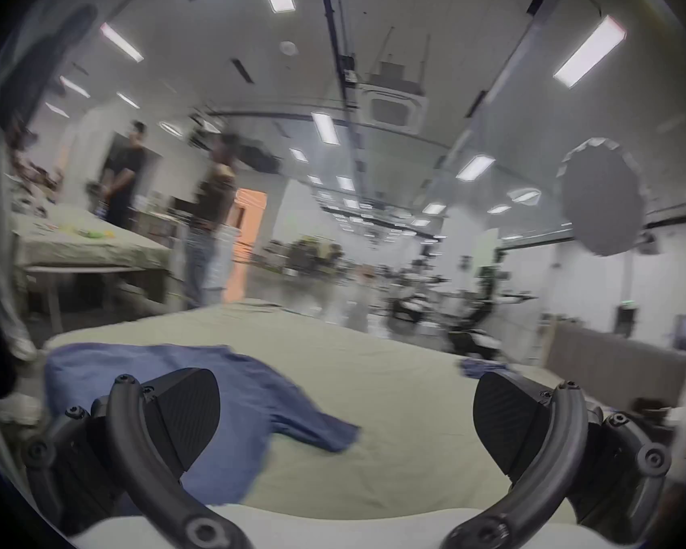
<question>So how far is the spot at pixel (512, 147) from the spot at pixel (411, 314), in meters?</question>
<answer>5.60</answer>
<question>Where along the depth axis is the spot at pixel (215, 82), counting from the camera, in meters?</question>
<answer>4.77</answer>
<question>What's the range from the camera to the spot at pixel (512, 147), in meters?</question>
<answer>4.65</answer>
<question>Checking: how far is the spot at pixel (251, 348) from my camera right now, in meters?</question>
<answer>0.69</answer>
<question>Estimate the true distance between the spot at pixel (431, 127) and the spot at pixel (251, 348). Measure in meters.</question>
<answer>7.08</answer>
